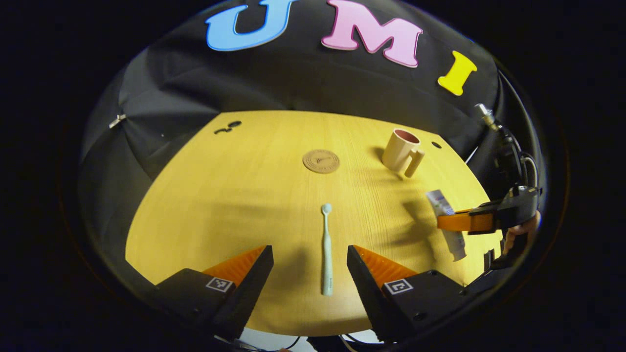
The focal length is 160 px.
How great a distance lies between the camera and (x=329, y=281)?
177 millimetres

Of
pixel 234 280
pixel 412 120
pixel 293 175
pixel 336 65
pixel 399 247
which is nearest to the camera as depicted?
pixel 234 280

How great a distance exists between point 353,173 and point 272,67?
471mm

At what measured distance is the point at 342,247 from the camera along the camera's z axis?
0.728 feet

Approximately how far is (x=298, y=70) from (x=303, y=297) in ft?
2.133

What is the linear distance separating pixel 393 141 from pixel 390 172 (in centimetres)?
9.0

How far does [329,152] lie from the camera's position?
0.397 meters

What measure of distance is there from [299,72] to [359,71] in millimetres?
208

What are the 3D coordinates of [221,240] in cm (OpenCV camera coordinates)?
(-15.0, 11.1, 20.7)

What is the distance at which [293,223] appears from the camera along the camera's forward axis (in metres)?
0.247

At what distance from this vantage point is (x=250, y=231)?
0.228 meters

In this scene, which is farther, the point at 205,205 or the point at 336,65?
the point at 336,65

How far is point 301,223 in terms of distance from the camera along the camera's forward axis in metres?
0.249

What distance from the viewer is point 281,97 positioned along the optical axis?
503 millimetres

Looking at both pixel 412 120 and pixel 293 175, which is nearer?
pixel 293 175

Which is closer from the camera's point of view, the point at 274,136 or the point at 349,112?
the point at 274,136

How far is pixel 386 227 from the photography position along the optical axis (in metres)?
0.249

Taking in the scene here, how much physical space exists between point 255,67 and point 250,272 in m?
0.600

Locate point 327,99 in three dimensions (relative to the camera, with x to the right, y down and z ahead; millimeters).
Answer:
(54, -348, 518)

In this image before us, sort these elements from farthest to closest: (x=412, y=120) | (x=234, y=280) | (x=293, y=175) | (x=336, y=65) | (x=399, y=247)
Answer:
(x=412, y=120) → (x=336, y=65) → (x=293, y=175) → (x=399, y=247) → (x=234, y=280)

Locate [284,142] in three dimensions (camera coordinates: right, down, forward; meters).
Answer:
(-0.079, -0.120, 0.417)

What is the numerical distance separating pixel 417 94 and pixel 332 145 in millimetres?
450

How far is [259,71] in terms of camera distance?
0.389 m
